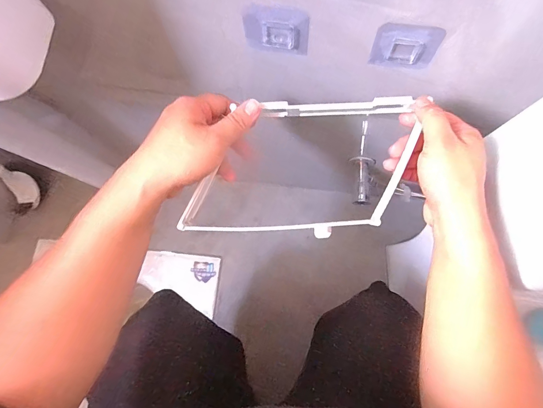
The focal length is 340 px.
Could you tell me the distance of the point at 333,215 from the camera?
0.81 metres

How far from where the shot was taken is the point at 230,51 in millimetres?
367

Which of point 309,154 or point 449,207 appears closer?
point 449,207

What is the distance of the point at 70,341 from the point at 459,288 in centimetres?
30.8

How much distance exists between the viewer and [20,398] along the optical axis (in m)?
0.26

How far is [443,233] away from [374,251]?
1.807ft

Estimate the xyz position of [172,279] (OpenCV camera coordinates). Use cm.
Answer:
(-22.3, 17.3, 80.5)

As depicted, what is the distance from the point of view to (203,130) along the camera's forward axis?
28.2 centimetres

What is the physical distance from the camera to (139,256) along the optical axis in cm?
30.1

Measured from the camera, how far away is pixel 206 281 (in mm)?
795

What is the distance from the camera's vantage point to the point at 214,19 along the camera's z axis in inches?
13.58

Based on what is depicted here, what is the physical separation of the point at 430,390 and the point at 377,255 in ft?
1.76

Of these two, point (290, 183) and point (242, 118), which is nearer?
point (242, 118)

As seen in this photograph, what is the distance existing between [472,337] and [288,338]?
0.63m

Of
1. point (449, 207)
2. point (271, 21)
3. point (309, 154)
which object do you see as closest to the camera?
point (449, 207)

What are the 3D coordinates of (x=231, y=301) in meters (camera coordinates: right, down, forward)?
(-0.089, 0.224, 0.794)

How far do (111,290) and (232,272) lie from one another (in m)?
0.52

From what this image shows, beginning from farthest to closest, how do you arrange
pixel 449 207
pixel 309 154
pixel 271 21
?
pixel 309 154, pixel 271 21, pixel 449 207

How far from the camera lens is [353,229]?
2.655 ft

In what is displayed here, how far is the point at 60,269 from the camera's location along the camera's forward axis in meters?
0.27

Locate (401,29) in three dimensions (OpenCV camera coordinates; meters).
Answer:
(0.109, -0.145, 0.273)

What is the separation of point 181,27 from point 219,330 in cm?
39.4

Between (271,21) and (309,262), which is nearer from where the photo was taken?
(271,21)
